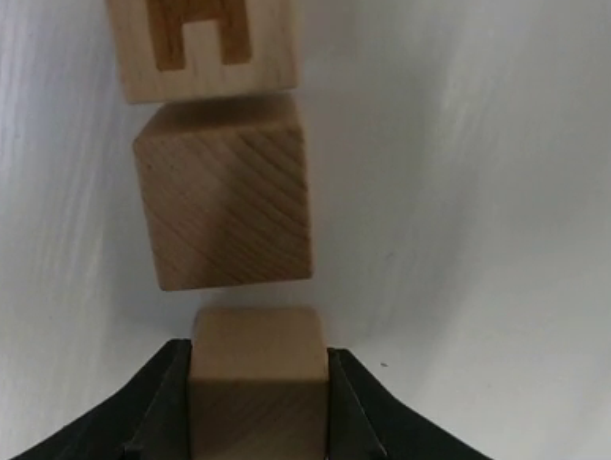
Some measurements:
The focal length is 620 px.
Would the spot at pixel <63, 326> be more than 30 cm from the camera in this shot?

no

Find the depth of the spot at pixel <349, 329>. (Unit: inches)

6.1 in

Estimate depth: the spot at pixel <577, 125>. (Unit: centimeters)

13.8 cm

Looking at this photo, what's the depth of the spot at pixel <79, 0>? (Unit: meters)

0.123 m

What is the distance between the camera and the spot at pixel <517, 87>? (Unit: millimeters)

134 mm

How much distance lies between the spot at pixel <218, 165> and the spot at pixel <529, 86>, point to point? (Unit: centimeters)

7.0 cm

